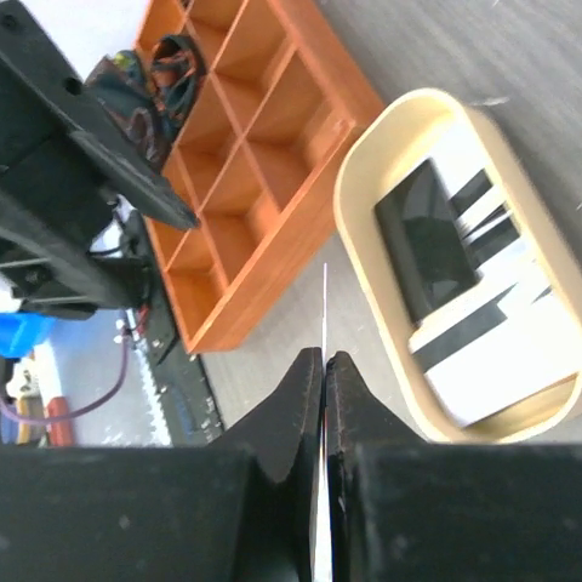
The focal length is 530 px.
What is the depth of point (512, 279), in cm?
24.8
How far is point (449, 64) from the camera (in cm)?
31.7
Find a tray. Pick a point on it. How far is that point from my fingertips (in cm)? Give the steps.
Where the fingertips would meet: at (322, 361), depth ~ 14.9 cm
Tray: at (427, 112), depth ~ 30.1 cm
Forward = object depth - fingertip depth = 30.1 - 14.9 = 15.2 cm
Right of the fingertips ~ 5.7 cm
Down from the fingertips ~ -12.5 cm
Distance = sqrt(forward**2 + right**2 + down**2) = sqrt(15.2**2 + 5.7**2 + (-12.5)**2) = 20.5 cm
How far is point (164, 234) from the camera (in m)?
0.527
